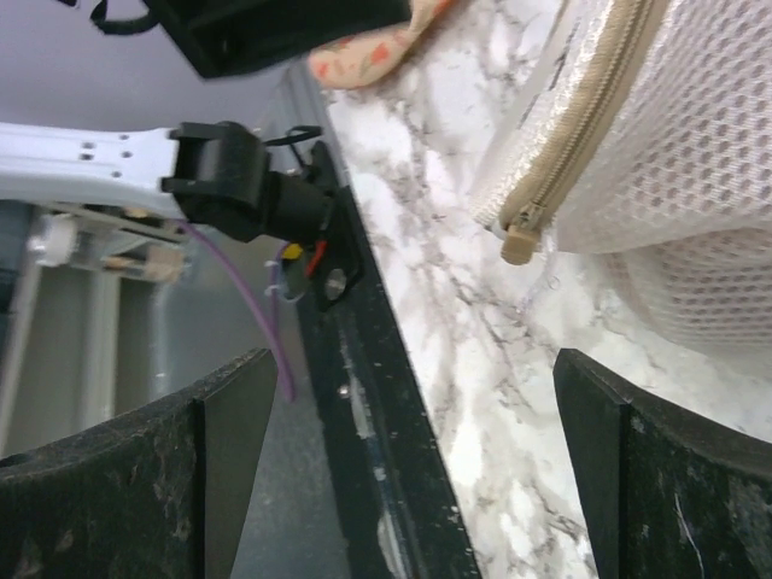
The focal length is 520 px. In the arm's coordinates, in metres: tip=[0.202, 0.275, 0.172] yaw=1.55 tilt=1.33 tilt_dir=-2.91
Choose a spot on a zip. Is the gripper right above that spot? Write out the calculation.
Zip: at (561, 171)
Spot straight below the gripper: (651, 406)
Gap right in the picture ≈ 0.049 m (measured in the arm's xy plane; from this camera angle, the point appears left of the landing spot)
Gap up in the picture ≈ 0.042 m
Picture right, in the arm's axes = (cos(yaw), sin(yaw)) = (cos(1.55), sin(1.55)) = (0.021, 1.000)
Picture up, in the arm's axes = (-sin(yaw), cos(yaw)) = (-1.000, 0.021)
Move = gap right · picture right + gap up · picture up = 0.049 · (0.021, 1.000) + 0.042 · (-1.000, 0.021) = (-0.041, 0.050) m
New position = tip + move = (0.202, 0.275) + (-0.041, 0.050) = (0.161, 0.325) m
Distance to move = √((-0.041)² + 0.050²) = 0.065 m
Lined up (within 0.02 m)? 0.065 ≥ 0.02, so no
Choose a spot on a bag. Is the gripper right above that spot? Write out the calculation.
Bag: at (718, 145)
Spot straight below the gripper: (651, 406)
Gap right in the picture ≈ 0.080 m
Gap up in the picture ≈ 0.048 m
Picture right, in the arm's axes = (cos(yaw), sin(yaw)) = (cos(1.55), sin(1.55)) = (0.021, 1.000)
Picture up, in the arm's axes = (-sin(yaw), cos(yaw)) = (-1.000, 0.021)
Move = gap right · picture right + gap up · picture up = 0.080 · (0.021, 1.000) + 0.048 · (-1.000, 0.021) = (-0.046, 0.081) m
New position = tip + move = (0.202, 0.275) + (-0.046, 0.081) = (0.156, 0.356) m
Distance to move = √((-0.046)² + 0.081²) = 0.093 m
Lined up (within 0.02 m)? 0.093 ≥ 0.02, so no
